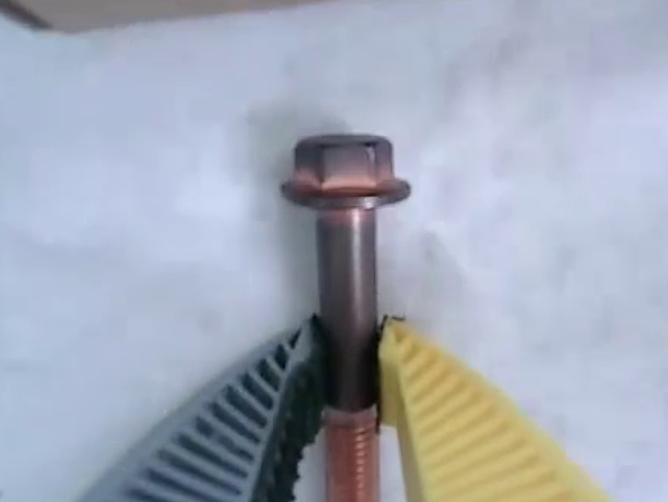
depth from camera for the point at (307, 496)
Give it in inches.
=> 5.8
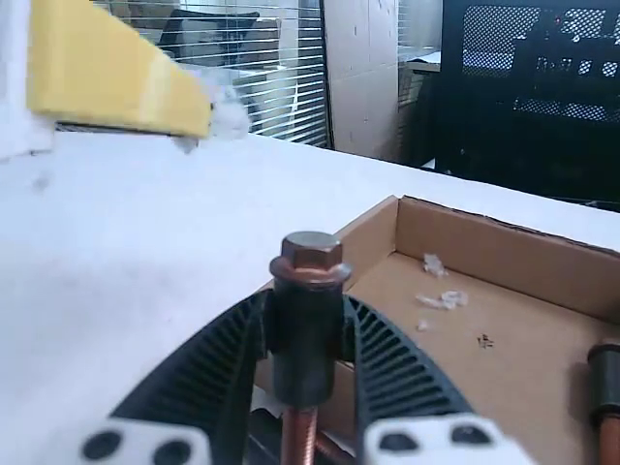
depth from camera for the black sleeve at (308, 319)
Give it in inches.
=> 4.6
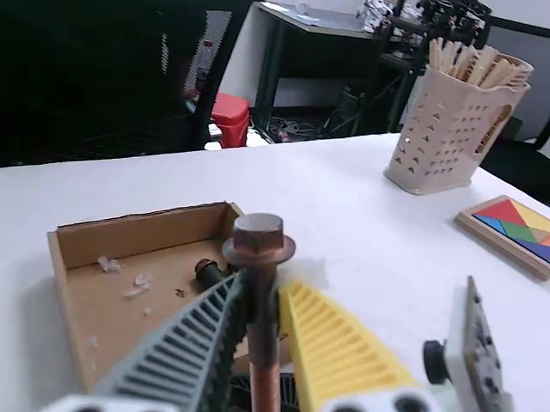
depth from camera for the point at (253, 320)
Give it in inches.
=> 5.0
